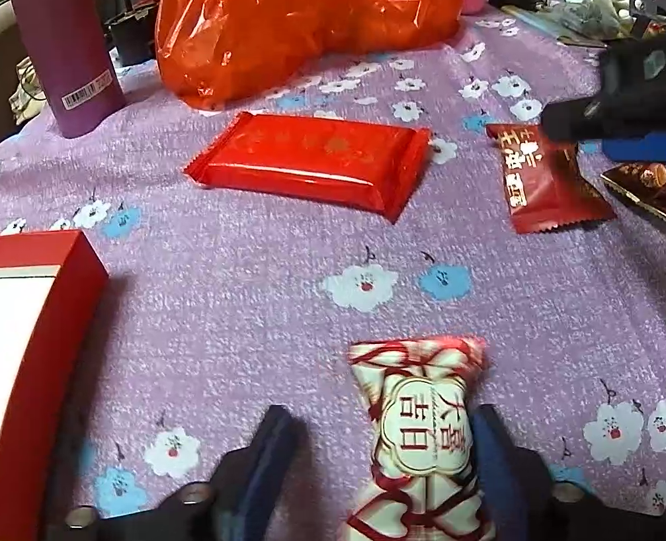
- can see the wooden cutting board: no
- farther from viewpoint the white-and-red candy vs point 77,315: point 77,315
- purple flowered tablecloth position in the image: 268,298
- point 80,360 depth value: 15 cm
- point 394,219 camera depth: 17 cm
